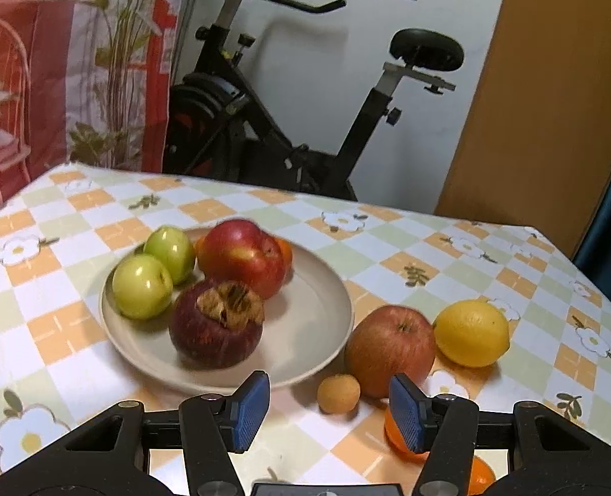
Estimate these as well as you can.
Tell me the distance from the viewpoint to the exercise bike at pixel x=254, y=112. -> About 1.124 m.
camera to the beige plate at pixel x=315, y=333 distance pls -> Roughly 0.282 m from the viewpoint.
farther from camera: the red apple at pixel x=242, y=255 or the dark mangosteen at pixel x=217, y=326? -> I'd go with the red apple.
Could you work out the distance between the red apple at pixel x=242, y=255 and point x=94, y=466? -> approx 0.207 m
